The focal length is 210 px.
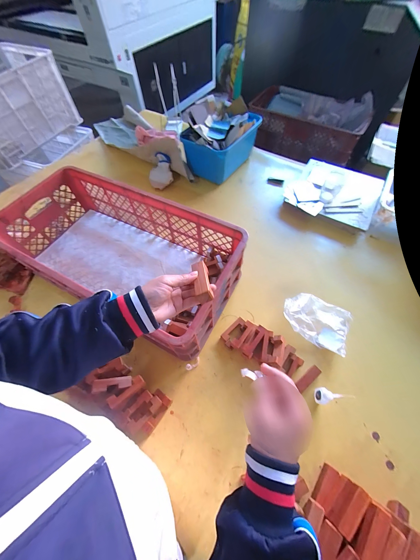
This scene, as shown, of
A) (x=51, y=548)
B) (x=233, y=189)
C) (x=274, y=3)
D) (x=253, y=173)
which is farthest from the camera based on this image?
(x=274, y=3)

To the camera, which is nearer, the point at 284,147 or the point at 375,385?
the point at 375,385

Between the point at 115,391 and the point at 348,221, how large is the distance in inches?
33.60

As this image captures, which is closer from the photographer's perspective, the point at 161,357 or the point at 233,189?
the point at 161,357

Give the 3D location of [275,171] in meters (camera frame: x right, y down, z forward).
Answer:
(0.280, -0.465, 0.906)

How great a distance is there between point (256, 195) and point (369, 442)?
2.571ft

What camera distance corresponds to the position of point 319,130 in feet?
3.604

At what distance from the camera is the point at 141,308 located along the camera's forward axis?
11.47 inches

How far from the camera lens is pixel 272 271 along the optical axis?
69.8 centimetres

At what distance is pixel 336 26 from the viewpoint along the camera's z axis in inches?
40.23

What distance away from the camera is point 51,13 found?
160.3cm

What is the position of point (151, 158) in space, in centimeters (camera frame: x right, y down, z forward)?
(-24.0, -50.4, 87.7)

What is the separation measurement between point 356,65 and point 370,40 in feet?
0.351

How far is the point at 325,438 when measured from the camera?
1.533 feet

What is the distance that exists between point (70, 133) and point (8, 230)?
3.648 feet

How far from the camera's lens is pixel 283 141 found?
1224 millimetres

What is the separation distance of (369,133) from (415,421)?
5.238 feet

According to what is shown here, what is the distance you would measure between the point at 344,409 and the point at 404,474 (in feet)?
0.452

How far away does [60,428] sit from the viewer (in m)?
0.192

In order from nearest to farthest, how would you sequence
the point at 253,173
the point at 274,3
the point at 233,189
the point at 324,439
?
the point at 324,439
the point at 233,189
the point at 253,173
the point at 274,3

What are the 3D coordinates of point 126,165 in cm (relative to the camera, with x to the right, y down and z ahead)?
(-38.1, -52.5, 97.1)

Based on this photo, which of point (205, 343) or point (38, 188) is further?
point (38, 188)

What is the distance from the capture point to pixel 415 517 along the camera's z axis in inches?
15.36
